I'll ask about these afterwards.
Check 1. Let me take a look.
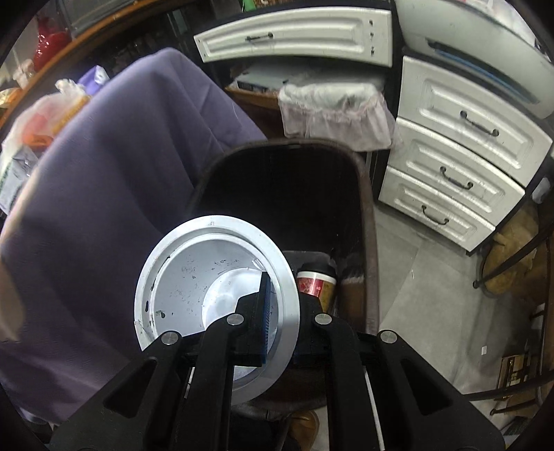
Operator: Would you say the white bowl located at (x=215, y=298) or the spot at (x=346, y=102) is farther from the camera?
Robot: the spot at (x=346, y=102)
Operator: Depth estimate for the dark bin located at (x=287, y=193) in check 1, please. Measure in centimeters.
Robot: 35.1 centimeters
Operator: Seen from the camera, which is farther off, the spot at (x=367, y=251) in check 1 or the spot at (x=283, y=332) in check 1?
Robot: the spot at (x=367, y=251) in check 1
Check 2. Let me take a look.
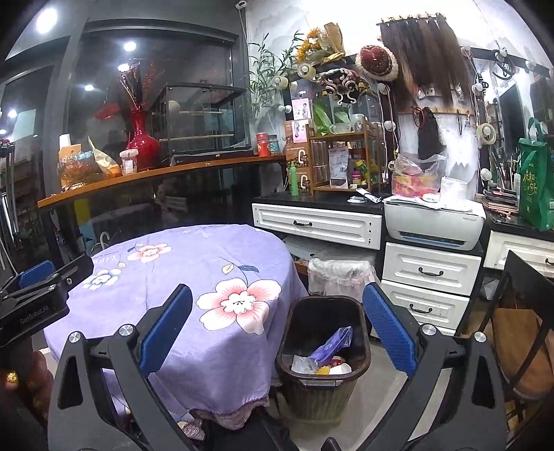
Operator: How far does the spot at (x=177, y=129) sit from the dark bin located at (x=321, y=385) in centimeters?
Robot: 132.7 centimeters
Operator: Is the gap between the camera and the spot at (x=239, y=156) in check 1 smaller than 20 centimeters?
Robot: no
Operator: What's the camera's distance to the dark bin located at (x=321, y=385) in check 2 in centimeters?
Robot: 32.4 centimeters
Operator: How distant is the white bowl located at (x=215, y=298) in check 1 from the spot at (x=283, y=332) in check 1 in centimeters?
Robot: 7.7 centimeters
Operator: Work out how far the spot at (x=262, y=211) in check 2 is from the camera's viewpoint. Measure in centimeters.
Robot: 126.1 centimeters
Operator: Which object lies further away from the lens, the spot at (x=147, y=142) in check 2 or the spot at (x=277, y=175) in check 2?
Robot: the spot at (x=277, y=175) in check 2
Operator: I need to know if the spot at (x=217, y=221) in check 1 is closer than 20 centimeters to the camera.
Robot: yes
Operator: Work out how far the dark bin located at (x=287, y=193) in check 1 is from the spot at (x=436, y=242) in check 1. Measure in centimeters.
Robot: 67.3 centimeters
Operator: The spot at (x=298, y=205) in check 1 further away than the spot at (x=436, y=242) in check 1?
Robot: no
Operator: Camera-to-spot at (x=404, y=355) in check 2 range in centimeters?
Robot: 6.3 centimeters
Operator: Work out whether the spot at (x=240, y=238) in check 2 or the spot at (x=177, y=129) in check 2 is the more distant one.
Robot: the spot at (x=177, y=129) in check 2
